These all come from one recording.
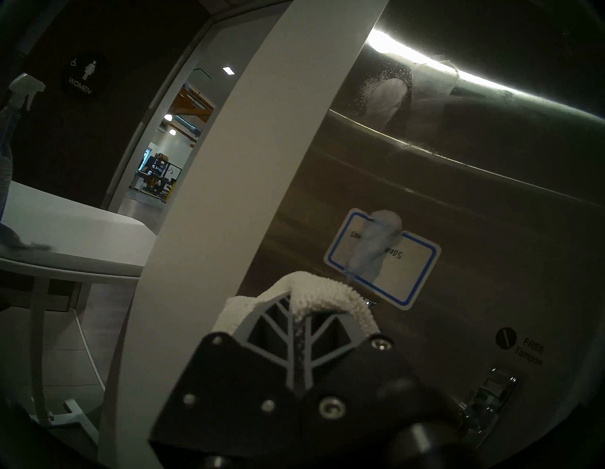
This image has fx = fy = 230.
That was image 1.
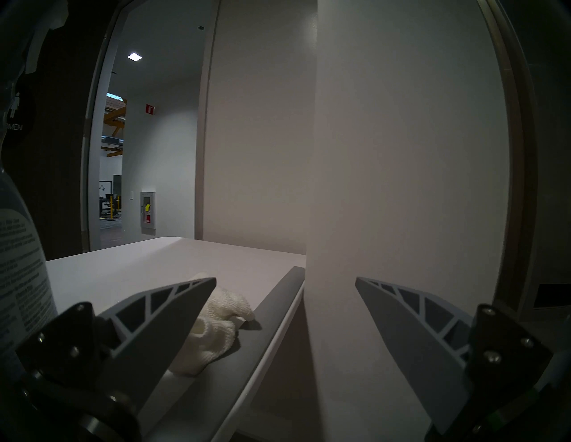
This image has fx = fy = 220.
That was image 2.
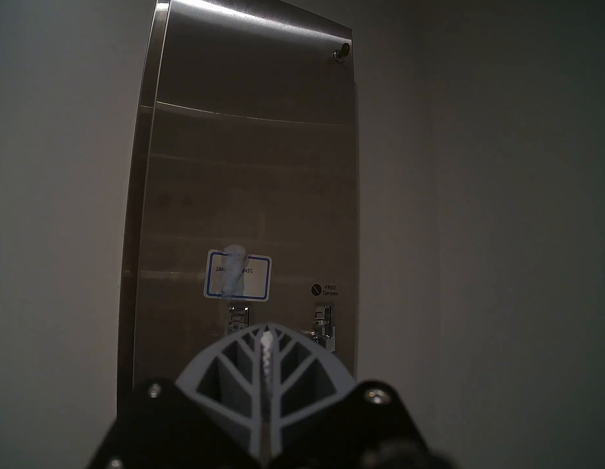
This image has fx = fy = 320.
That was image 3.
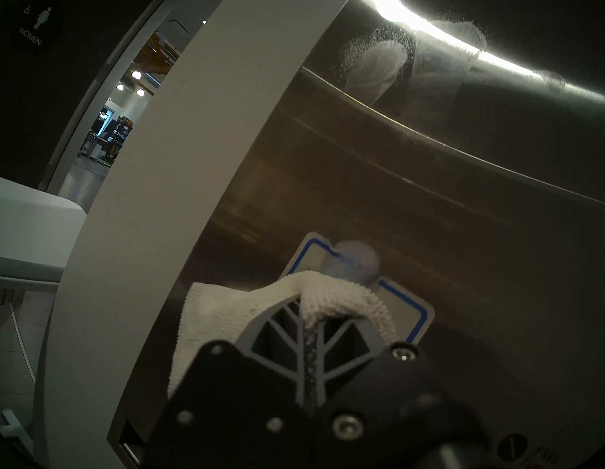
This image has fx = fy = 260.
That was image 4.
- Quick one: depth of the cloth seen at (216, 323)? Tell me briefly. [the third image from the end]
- Close to 7.1 inches.
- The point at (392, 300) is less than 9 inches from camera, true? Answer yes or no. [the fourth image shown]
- yes
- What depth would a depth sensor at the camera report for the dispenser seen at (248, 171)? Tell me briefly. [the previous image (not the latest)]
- 16.3 inches.
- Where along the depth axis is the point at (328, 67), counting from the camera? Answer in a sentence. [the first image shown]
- I'd say 14.3 inches.
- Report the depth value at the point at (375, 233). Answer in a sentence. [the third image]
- The depth is 23.1 inches.
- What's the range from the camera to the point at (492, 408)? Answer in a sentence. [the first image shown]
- It's roughly 5.0 inches from the lens.
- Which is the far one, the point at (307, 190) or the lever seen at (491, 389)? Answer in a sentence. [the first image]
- That would be the point at (307, 190).
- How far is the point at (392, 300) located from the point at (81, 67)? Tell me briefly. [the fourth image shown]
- Estimated: 70.1 inches.
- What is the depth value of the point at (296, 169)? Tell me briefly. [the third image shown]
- Approximately 17.8 inches.
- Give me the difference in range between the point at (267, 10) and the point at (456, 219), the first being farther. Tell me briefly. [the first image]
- 40.1 inches more distance.
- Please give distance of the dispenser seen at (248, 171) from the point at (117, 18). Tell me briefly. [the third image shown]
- About 12.3 inches.
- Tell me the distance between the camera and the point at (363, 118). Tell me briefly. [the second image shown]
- Estimated at 12.2 inches.
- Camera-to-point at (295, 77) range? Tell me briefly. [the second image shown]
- Somewhere near 24.2 inches.
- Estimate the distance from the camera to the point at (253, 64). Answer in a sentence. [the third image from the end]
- The point at (253, 64) sits about 26.0 inches away.
